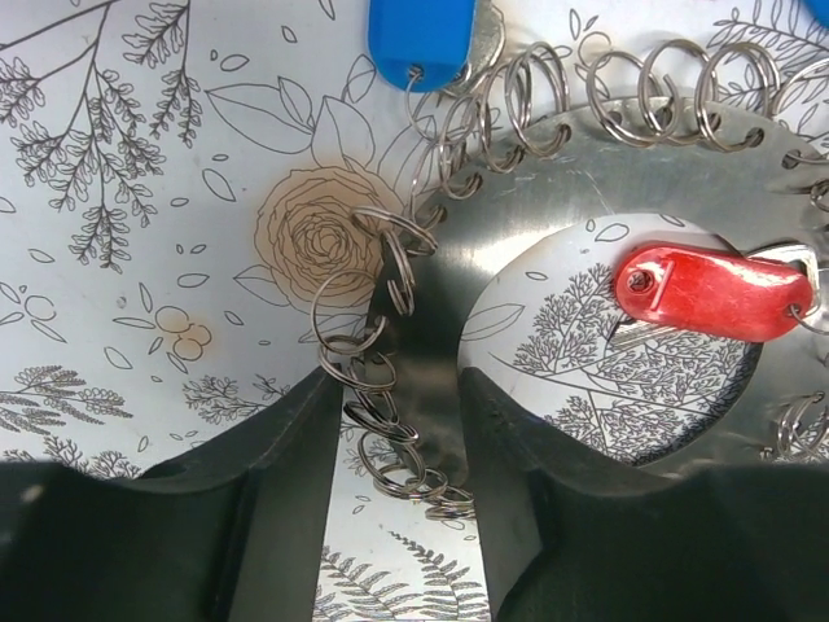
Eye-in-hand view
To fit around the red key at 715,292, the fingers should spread 2.2cm.
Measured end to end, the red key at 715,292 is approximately 5.1cm.
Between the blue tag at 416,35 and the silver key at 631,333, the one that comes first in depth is the blue tag.
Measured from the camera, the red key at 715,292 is 13.2cm away.
